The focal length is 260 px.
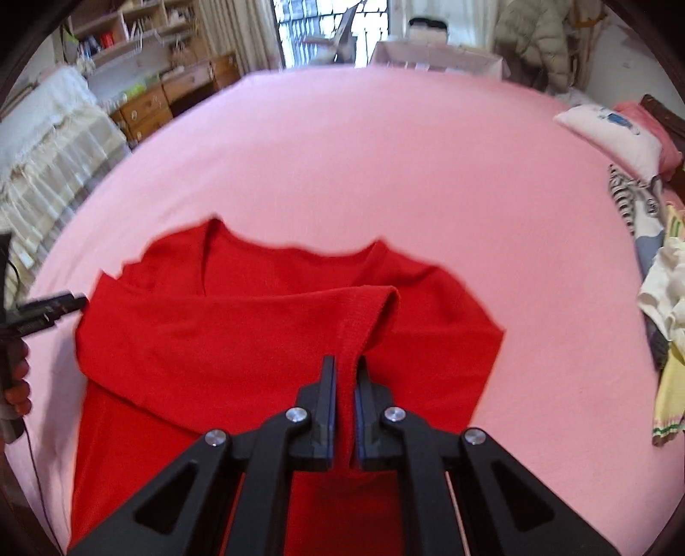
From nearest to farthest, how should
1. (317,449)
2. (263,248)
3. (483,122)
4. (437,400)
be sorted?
(317,449) → (437,400) → (263,248) → (483,122)

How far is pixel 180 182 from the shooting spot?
363 millimetres

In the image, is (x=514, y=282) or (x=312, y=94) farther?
(x=312, y=94)

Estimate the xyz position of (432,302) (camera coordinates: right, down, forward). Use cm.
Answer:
(7.4, 0.6, 21.3)

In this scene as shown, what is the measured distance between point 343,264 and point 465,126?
41.1 centimetres

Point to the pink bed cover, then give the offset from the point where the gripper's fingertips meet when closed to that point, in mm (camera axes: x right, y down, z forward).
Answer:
(385, 171), offset (54, -197, 186)

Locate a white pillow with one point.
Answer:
(608, 133)

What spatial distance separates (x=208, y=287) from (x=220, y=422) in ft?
0.431

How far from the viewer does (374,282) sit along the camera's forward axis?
0.725ft

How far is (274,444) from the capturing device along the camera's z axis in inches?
2.64

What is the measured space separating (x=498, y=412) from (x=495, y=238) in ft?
0.588

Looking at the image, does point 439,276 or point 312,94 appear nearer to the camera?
point 439,276

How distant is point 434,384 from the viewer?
0.584 ft

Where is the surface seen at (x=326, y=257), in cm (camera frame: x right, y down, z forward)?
(-1.6, -3.5, 24.5)

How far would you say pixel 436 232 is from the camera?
0.840 ft

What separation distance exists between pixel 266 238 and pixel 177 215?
175 millimetres

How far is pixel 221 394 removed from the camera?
18.5cm

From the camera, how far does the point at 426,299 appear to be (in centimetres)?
21.5

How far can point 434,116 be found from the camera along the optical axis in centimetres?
41.9
